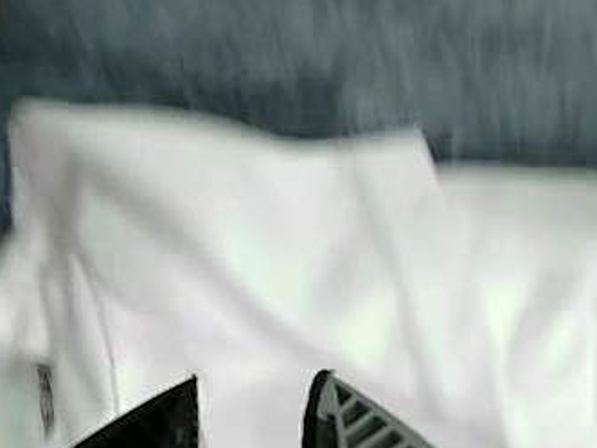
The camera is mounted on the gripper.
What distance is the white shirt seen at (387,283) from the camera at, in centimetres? ~21.0 centimetres
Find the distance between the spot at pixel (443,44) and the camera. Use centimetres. ~21.3 centimetres
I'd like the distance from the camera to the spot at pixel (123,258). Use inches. ~7.9 inches
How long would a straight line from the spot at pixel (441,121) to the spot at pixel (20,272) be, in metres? ~0.114 metres
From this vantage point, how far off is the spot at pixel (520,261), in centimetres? ~21.3 centimetres
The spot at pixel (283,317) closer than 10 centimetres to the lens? no
